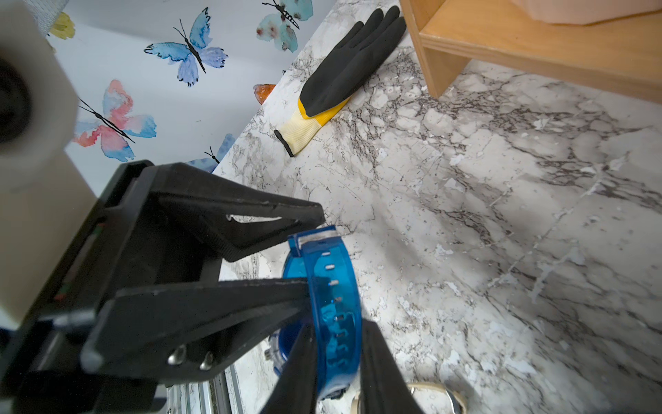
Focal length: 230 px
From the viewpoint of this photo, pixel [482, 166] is 20.8 cm away.
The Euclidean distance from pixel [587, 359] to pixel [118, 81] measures 71.4 cm.
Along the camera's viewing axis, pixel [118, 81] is 44.6 cm out.
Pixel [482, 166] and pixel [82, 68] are 65.1 cm apart.
